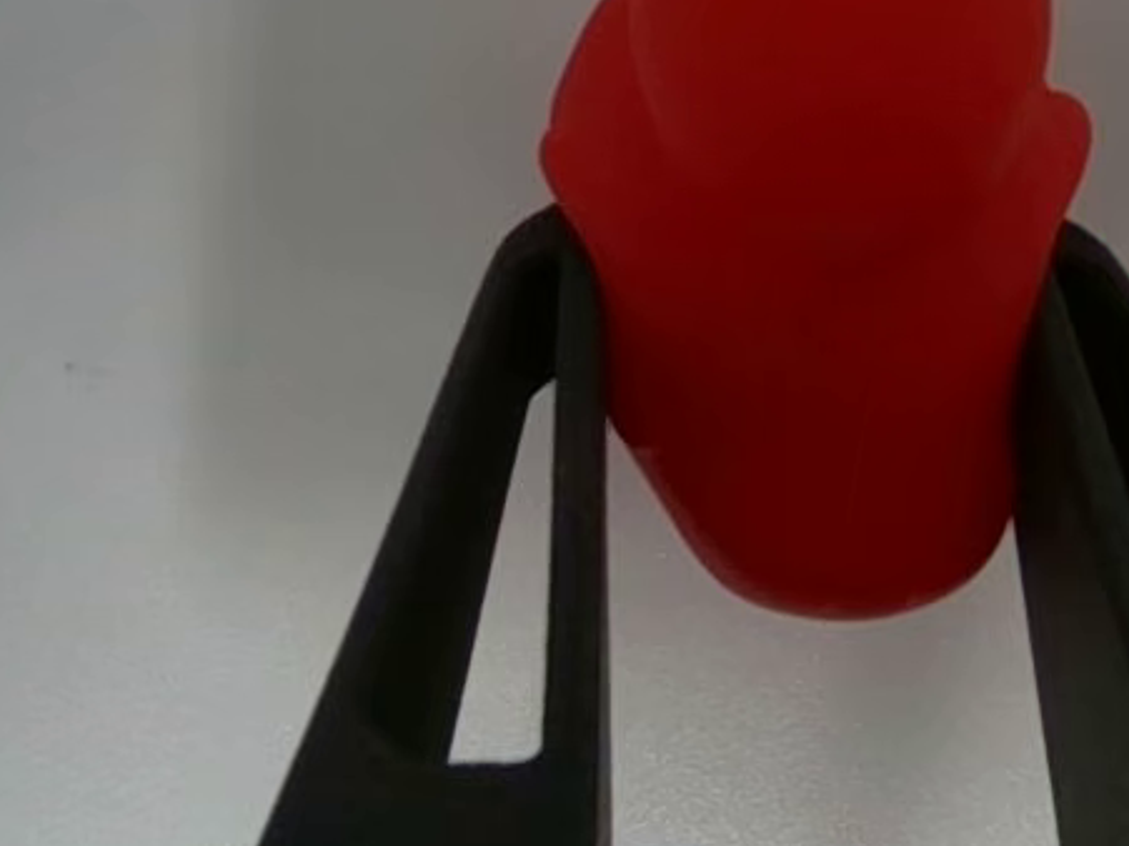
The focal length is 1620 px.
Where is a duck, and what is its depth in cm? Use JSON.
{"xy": [829, 181], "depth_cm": 9.5}
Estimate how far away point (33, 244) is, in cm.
14.0
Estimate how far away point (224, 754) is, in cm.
14.2
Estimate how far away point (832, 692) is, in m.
0.142
